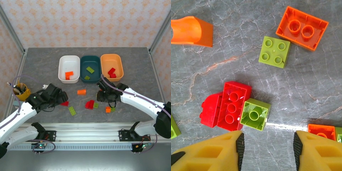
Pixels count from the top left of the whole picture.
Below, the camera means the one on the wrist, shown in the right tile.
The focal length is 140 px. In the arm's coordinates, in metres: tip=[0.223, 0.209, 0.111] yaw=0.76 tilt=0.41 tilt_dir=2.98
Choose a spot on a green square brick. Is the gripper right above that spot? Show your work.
Green square brick: pixel (274, 52)
Where the gripper would land: (287, 101)
Gap right in the picture ~ -0.014 m
Gap up in the picture ~ 0.063 m
Picture right, in the arm's axes = (cos(yaw), sin(yaw)) = (cos(0.76), sin(0.76)) = (0.725, 0.689)
Picture up, in the arm's axes = (-sin(yaw), cos(yaw)) = (-0.689, 0.725)
Move = gap right * picture right + gap up * picture up = -0.014 * (0.725, 0.689) + 0.063 * (-0.689, 0.725) = (-0.054, 0.036) m
New position = tip + move = (0.223, 0.209) + (-0.054, 0.036) = (0.169, 0.245) m
Length of the move = sqrt((-0.054)**2 + 0.036**2) = 0.065 m
Lined up (within 0.02 m)? 0.065 >= 0.02, so no
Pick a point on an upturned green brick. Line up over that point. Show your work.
Upturned green brick: pixel (255, 114)
Where the gripper would land: (287, 101)
Gap right in the picture ~ -0.041 m
Gap up in the picture ~ -0.017 m
Picture right, in the arm's axes = (cos(yaw), sin(yaw)) = (cos(0.76), sin(0.76)) = (0.725, 0.689)
Picture up, in the arm's axes = (-sin(yaw), cos(yaw)) = (-0.689, 0.725)
Move = gap right * picture right + gap up * picture up = -0.041 * (0.725, 0.689) + (-0.017) * (-0.689, 0.725) = (-0.018, -0.041) m
New position = tip + move = (0.223, 0.209) + (-0.018, -0.041) = (0.205, 0.168) m
Length of the move = sqrt((-0.018)**2 + (-0.041)**2) = 0.045 m
Already lined up (within 0.02 m)? 0.045 >= 0.02, so no
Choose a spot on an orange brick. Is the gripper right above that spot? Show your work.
Orange brick: pixel (302, 28)
Where the gripper would land: (287, 101)
Gap right in the picture ~ 0.018 m
Gap up in the picture ~ 0.090 m
Picture right, in the arm's axes = (cos(yaw), sin(yaw)) = (cos(0.76), sin(0.76)) = (0.725, 0.689)
Picture up, in the arm's axes = (-sin(yaw), cos(yaw)) = (-0.689, 0.725)
Move = gap right * picture right + gap up * picture up = 0.018 * (0.725, 0.689) + 0.090 * (-0.689, 0.725) = (-0.049, 0.078) m
New position = tip + move = (0.223, 0.209) + (-0.049, 0.078) = (0.174, 0.287) m
Length of the move = sqrt((-0.049)**2 + 0.078**2) = 0.092 m
Lined up (within 0.02 m)? 0.092 >= 0.02, so no
